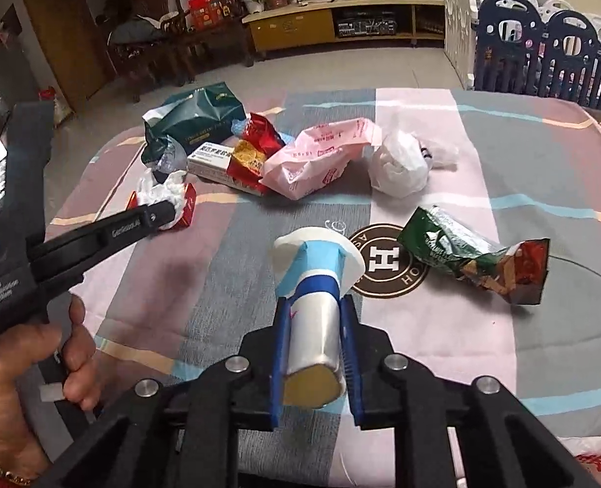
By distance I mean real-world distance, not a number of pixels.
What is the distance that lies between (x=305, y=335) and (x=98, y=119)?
3.341 meters

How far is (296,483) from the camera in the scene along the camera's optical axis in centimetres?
16.8

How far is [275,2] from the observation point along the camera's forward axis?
1723 mm

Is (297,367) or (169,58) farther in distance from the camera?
(169,58)

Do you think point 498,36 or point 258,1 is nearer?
point 498,36

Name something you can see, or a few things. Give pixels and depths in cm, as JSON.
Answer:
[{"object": "crushed paper cup", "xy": [315, 298], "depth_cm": 11.4}, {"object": "striped tablecloth", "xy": [543, 343], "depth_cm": 17.5}]

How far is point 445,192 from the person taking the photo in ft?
0.956

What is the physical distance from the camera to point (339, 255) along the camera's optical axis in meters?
0.140

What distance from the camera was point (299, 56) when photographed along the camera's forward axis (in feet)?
6.424

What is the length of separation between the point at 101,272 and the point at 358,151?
343mm

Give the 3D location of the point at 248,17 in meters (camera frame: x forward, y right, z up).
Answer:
(1.759, -0.414, 1.663)

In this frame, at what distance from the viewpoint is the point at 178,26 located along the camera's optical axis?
184.6 cm

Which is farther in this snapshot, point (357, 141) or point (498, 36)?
point (498, 36)

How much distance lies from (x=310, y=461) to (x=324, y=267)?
151 millimetres

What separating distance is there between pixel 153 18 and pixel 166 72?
23.32 inches

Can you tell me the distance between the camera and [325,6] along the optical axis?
160.5 centimetres

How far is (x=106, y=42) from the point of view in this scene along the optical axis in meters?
3.086

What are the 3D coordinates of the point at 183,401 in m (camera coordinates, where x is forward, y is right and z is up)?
(0.070, -0.032, -0.043)
